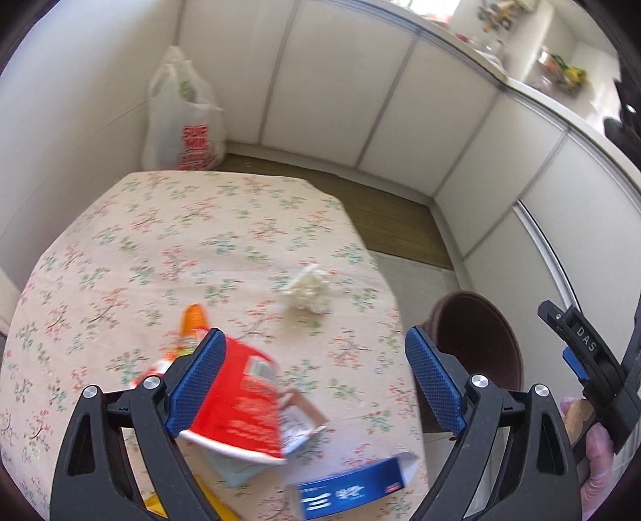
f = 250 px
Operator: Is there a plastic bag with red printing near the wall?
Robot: Yes, a white plastic bag with red printing is near the wall.
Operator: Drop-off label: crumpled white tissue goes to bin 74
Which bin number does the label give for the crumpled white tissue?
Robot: Bin 74
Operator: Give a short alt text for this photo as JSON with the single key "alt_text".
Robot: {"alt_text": "A gripper over a table with a floral cloth, holding crumpled packaging and a white tissue, in a room with white cabinets"}
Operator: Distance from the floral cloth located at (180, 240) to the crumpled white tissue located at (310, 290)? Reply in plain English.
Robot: The Euclidean distance from the crumpled white tissue located at (310, 290) to the floral cloth located at (180, 240) measures 0.204 m.
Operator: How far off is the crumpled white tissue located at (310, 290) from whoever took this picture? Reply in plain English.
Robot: The photo places the crumpled white tissue located at (310, 290) at a depth of 0.292 m.
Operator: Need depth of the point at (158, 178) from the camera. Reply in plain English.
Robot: The point at (158, 178) has a depth from the camera of 0.384 m.
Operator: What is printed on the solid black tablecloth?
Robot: It isn't solid black; it's pale with a floral print.
